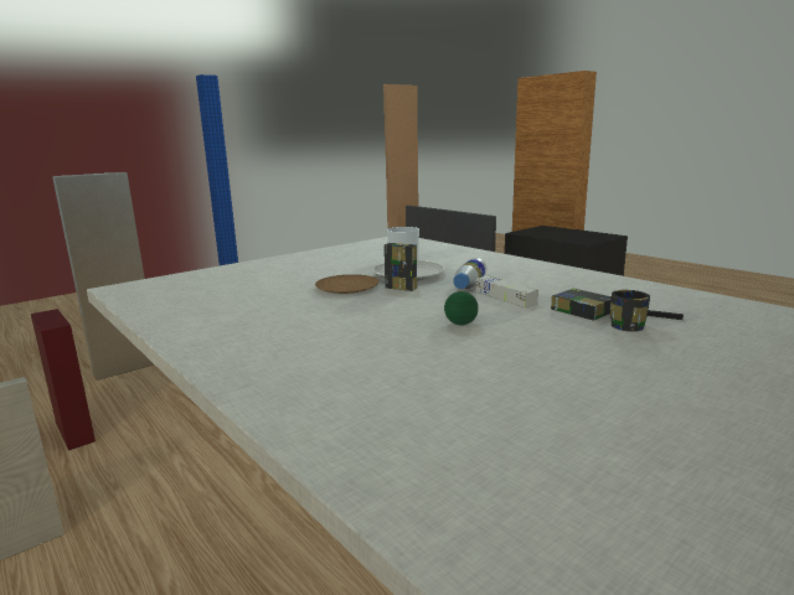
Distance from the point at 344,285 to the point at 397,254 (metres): 0.14 meters
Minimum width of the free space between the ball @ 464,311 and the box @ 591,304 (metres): 0.15 meters
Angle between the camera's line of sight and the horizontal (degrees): 17°
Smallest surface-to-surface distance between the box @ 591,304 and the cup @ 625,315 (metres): 0.02 meters
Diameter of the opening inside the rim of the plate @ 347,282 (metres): 0.13 meters
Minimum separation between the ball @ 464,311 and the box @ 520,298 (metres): 0.12 meters
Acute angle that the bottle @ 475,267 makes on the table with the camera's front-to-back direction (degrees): 24°
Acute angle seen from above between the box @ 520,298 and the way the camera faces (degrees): 33°
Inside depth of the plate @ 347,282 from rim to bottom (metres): 0.01 meters
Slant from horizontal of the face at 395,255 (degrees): 90°
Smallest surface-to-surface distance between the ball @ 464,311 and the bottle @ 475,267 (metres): 0.15 meters
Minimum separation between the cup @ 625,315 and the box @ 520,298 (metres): 0.14 meters
